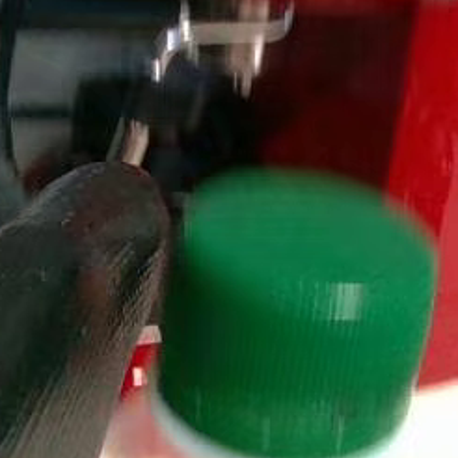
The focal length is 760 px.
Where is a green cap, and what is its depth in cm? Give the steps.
Position in the image: (291, 308)
Edges: (165, 308), (423, 353)
Size in pixels = sqrt((423 - 165)**2 + (353 - 308)**2) = 262 px
Actual size ~ 2.9 cm
Distance from the camera = focal length * actual size / size in pixels = 760 * 2.9 / 262 = 8.4 cm
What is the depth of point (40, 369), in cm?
6.3
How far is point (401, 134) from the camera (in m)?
0.289
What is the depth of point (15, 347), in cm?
6.1
